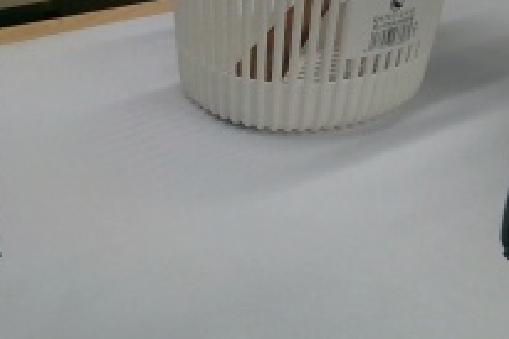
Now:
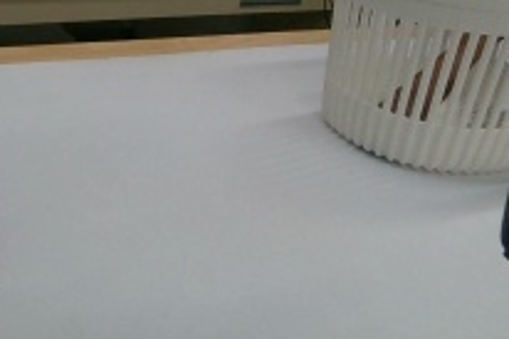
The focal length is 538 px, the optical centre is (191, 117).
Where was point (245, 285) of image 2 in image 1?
[61, 297]
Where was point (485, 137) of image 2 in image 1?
[336, 90]
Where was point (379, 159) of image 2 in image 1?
[236, 126]
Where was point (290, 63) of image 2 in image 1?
[162, 32]
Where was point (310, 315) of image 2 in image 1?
[127, 320]
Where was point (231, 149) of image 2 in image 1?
[77, 139]
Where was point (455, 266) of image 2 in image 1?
[299, 236]
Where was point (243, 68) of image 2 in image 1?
[110, 44]
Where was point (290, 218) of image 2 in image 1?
[127, 209]
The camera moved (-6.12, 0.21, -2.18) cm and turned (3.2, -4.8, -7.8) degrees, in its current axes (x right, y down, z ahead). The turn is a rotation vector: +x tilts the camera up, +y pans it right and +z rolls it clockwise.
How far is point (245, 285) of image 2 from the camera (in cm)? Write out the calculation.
Match in image 1: (61, 297)
Lens distortion: small
Corrected for the turn = (61, 297) rotated by (-3.2, 4.8, 7.8) degrees = (81, 311)
Parallax in x = 81 − 245 = -164 px
Pixels from centre = 81 − 191 = -110 px
Depth = (focal length × move right − pixels from centre × move ahead) / parallax = (538 × (-6.12) − (-110) × (-2.18)) / (-164) = (-3292.56 − 239.8) / (-164) = -3532.36 / (-164) = 21.5 cm
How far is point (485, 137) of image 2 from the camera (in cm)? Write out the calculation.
Match in image 1: (336, 90)
Lens distortion: small
Corrected for the turn = (336, 90) rotated by (-3.2, 4.8, 7.8) degrees = (386, 143)
Parallax in x = 386 − 485 = -99 px
Pixels from centre = 386 − 191 = 195 px
Depth = (focal length × move right − pixels from centre × move ahead) / parallax = (538 × (-6.12) − 195 × (-2.18)) / (-99) = (-3292.56 − (-425.1)) / (-99) = -2867.46 / (-99) = 29.0 cm
